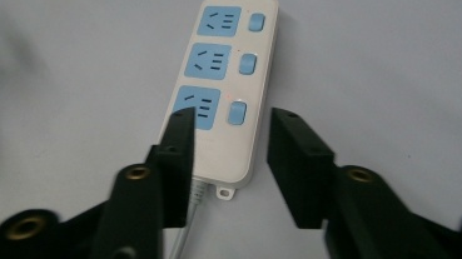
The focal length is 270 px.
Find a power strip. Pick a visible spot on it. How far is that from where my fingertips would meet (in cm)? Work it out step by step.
Where the fingertips would meet: at (226, 124), depth ≈ 11.2 cm
Power strip: at (225, 58), depth ≈ 22.1 cm
Forward = object depth - fingertip depth = 22.1 - 11.2 = 10.9 cm
Right of the fingertips ≈ 0.8 cm
Down from the fingertips ≈ -4.8 cm
Total distance = √(forward² + right² + down²) = √(10.9² + 0.8² + (-4.8)²) = 11.9 cm
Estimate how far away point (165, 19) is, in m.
0.29
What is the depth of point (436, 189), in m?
0.17
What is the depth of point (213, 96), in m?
0.21
